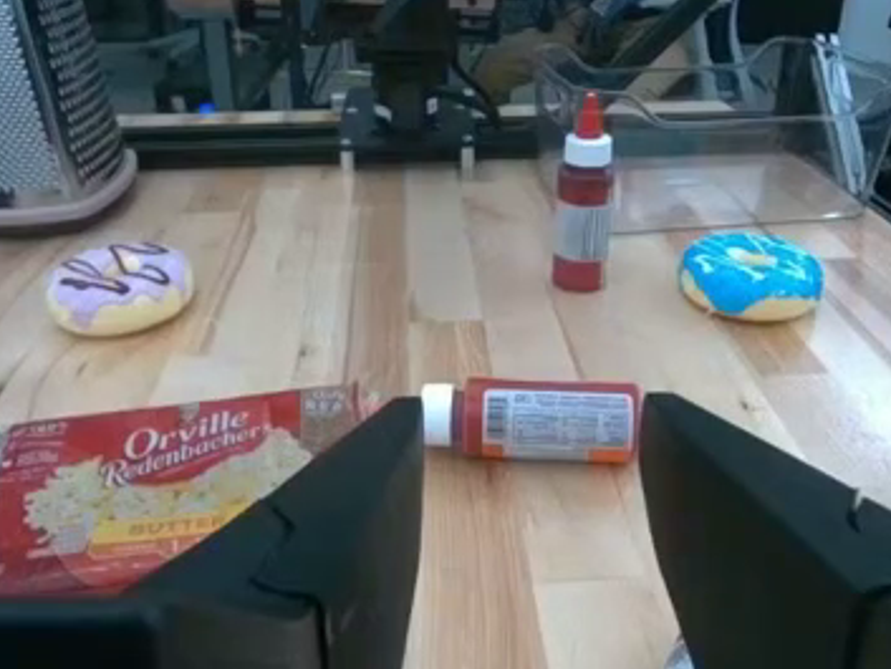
From the image, the width of the donut near (750, 278) is estimated at 7.9 cm.
Looking through the camera, the donut near (750, 278) is about 47.4 cm away.
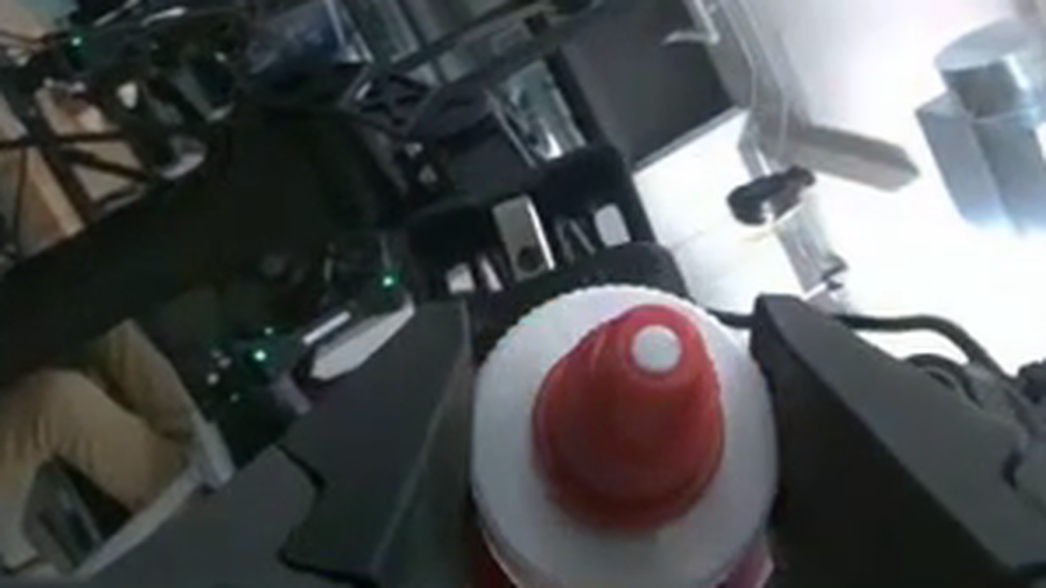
From the image, the width of the red cap is estimated at 1.5 cm.
Looking through the camera, the red cap is about 8.8 cm away.
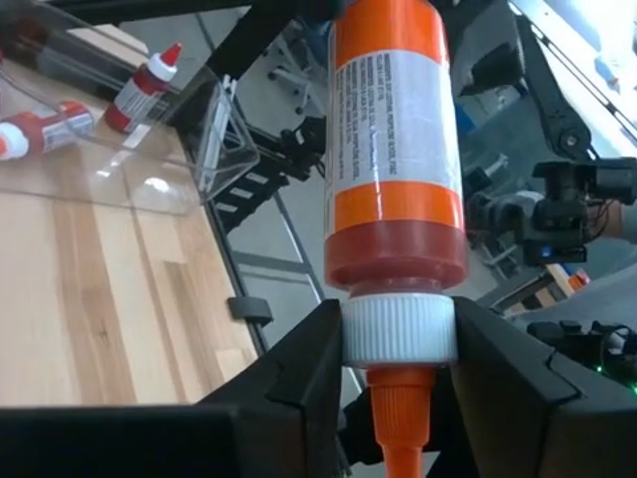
Looking through the camera, the red cap near (169, 55) is about 46.8 cm away.
